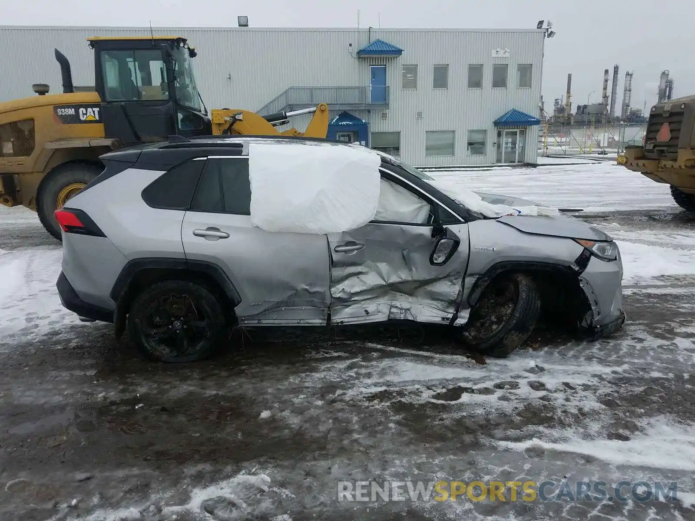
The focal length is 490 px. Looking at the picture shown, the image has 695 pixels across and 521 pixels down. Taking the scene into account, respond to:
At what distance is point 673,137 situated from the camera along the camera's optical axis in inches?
399

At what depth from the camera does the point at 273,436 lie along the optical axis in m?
3.14

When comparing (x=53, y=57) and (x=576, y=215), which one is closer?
(x=576, y=215)

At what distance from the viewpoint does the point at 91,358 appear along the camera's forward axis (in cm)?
427

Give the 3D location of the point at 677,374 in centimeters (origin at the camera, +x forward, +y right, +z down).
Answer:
(387, 259, 90)

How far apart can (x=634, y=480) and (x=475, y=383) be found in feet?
4.08

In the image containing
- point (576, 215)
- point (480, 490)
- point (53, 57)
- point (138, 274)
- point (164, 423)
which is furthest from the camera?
point (53, 57)

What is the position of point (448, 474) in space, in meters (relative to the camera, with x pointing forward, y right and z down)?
(2.79, 0.57, 1.21)

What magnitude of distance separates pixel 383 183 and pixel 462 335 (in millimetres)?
1509

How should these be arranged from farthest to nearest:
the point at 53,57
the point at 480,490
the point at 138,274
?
the point at 53,57 → the point at 138,274 → the point at 480,490

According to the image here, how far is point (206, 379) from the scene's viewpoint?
388cm

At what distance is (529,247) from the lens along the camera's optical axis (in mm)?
3994

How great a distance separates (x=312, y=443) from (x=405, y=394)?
0.87 meters

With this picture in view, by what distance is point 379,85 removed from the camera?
27.5 m

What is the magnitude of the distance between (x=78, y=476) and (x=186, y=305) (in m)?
1.51

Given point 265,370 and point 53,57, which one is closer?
point 265,370

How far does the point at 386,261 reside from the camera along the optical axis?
13.3 ft

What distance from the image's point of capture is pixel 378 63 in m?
27.1

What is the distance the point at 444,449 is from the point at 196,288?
7.26ft

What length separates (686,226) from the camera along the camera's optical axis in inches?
386

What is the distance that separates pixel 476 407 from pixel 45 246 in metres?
7.92

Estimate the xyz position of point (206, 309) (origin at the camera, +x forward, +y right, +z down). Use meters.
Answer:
(3.94, -1.13, 0.39)

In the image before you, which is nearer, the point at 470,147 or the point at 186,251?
the point at 186,251
